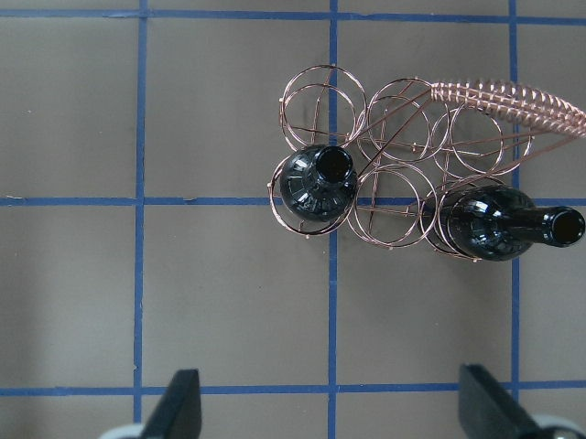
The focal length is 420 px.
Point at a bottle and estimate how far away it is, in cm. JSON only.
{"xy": [318, 177], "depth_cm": 28.8}
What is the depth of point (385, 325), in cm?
53.9
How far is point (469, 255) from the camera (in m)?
0.427
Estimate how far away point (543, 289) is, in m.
0.547
